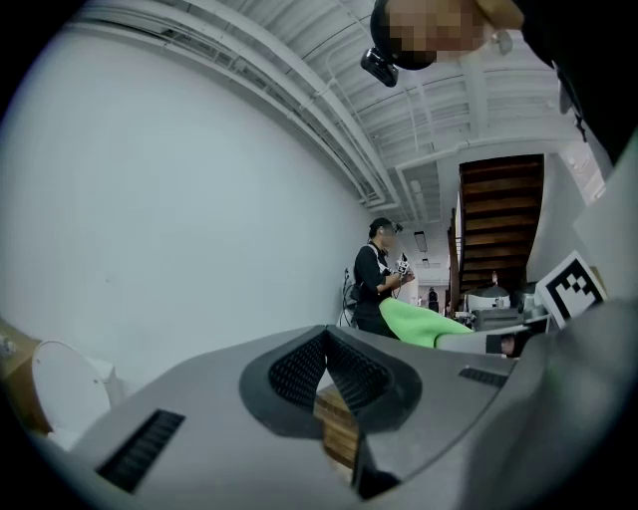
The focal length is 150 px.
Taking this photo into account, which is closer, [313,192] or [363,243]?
[313,192]

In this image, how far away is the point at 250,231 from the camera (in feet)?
2.93

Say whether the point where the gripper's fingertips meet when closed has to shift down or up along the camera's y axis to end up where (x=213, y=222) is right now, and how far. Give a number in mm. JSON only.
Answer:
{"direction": "up", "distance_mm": 225}

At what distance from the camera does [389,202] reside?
2.15 m

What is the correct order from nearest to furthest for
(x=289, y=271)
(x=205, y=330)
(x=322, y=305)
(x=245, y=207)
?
(x=205, y=330) → (x=245, y=207) → (x=289, y=271) → (x=322, y=305)

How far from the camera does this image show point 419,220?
253.9 centimetres

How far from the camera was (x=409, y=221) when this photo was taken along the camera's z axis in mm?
2690

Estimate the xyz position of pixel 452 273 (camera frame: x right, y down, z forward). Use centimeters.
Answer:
(252.5, 38.5, 234.3)

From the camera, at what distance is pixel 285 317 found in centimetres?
101.1

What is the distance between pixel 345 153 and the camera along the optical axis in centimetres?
164.5

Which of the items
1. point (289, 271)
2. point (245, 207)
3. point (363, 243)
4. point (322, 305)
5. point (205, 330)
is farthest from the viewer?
point (363, 243)

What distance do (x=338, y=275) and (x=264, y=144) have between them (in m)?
1.36

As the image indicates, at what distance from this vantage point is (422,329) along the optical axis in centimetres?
16.3

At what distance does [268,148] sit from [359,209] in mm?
1452

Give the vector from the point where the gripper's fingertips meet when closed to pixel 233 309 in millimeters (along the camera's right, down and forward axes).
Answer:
(-499, 265, 650)

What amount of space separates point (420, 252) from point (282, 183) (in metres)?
3.94

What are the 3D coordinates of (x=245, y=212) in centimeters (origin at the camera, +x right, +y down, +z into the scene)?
(-47.0, -25.8, 87.8)

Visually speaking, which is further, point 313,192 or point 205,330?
point 313,192

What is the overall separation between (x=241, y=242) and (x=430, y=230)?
11.689 ft

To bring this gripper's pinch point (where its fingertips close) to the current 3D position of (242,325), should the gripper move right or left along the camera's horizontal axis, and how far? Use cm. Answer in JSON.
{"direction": "left", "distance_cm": 46.4}

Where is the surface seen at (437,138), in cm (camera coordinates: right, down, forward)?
(129.5, -127.5, 117.8)

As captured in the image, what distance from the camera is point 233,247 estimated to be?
0.80 metres

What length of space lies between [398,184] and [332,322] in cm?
206.6

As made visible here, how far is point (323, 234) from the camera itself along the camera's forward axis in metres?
1.42

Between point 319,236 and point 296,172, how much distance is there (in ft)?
2.01

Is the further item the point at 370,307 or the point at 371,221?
the point at 371,221

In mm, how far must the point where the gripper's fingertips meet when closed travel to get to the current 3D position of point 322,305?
1266
